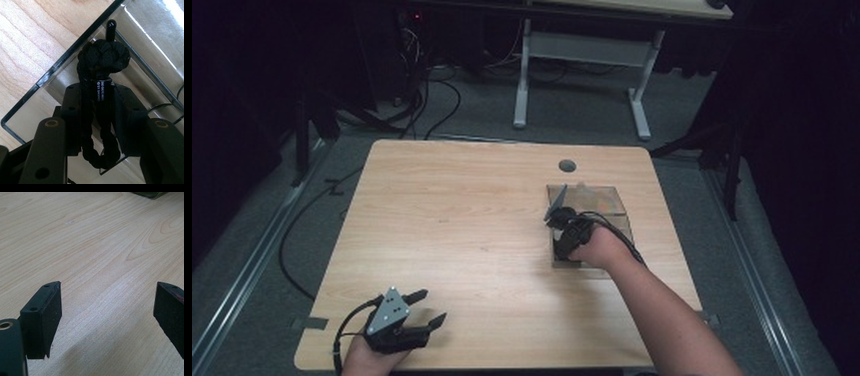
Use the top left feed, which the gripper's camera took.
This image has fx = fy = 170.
camera to the spot at <134, 29> distance pls Roughly 9.7 centimetres.
camera to the spot at <131, 49> distance pls Roughly 10.1 centimetres.
camera to the spot at <138, 166> distance pls Roughly 12.8 centimetres.
